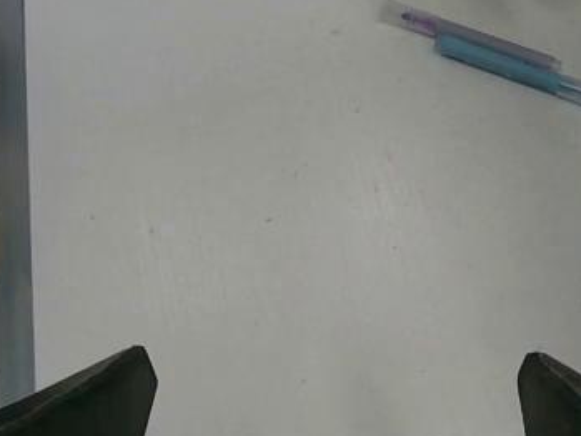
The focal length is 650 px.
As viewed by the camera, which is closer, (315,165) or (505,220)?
(505,220)

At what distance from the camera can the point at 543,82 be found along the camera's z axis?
38.2 centimetres

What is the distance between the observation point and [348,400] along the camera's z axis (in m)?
0.307

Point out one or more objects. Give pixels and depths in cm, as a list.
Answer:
- purple pen (470,32): 40.8 cm
- blue pen (520,65): 38.9 cm

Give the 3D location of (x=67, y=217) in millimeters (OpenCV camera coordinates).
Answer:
(-127, 1, 391)

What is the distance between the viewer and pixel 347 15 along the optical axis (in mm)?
443

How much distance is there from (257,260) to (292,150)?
7.4 centimetres

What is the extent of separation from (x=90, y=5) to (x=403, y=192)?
0.873 feet

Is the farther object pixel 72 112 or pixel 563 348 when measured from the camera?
pixel 72 112

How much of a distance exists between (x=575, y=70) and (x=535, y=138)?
59 mm

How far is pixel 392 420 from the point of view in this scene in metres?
0.298

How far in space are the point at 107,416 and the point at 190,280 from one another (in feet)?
0.757

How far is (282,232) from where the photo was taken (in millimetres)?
363

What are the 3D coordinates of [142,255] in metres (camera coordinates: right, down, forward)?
(-0.081, 0.021, 0.369)

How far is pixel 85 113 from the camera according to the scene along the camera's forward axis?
431 mm

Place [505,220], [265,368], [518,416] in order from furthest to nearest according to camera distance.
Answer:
[505,220] → [265,368] → [518,416]

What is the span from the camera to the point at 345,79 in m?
0.414

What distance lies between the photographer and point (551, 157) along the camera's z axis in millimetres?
362
